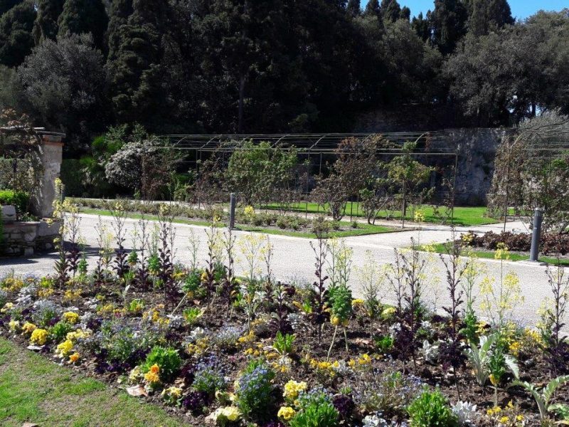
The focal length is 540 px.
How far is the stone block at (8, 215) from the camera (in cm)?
932.8
